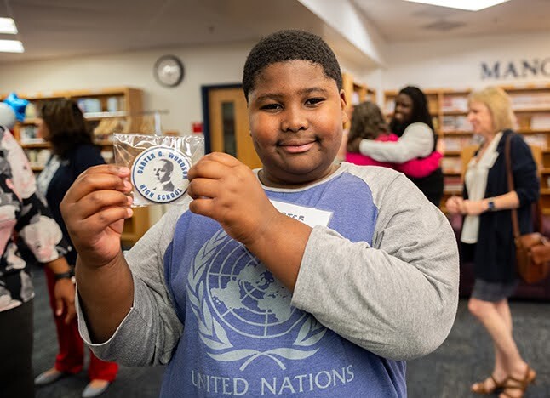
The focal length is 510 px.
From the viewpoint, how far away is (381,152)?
310 cm

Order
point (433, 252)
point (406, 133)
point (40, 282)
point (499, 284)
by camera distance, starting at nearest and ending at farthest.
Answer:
point (433, 252), point (499, 284), point (406, 133), point (40, 282)

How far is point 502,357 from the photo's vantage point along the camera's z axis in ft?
8.73

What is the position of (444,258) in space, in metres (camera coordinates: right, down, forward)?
(0.24, 0.09, 0.74)

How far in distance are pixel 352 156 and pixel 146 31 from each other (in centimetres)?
451

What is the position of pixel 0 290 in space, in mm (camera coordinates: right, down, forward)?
(-831, 277, 1556)

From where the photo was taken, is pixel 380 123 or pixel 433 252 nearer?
pixel 433 252

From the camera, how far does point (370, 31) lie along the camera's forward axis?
748 centimetres

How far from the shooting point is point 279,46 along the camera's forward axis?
2.56 ft

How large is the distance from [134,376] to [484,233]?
2174 mm

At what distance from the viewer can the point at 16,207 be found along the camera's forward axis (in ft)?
5.41

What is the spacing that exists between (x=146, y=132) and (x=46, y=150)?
7.35 feet

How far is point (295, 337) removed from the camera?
0.74 m

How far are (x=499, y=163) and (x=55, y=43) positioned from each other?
6.57 meters

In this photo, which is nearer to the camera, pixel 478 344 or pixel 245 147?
pixel 478 344

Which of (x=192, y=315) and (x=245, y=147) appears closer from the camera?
(x=192, y=315)

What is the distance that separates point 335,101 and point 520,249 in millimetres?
2045

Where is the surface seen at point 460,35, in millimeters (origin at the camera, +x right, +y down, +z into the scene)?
(3082, -2728, 8555)

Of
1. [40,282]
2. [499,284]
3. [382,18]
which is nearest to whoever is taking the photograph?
[499,284]

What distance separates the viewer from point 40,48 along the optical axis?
7.48m

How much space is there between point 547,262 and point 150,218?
19.7ft

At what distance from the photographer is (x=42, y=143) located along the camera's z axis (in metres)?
8.16

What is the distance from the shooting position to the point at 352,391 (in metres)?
0.74
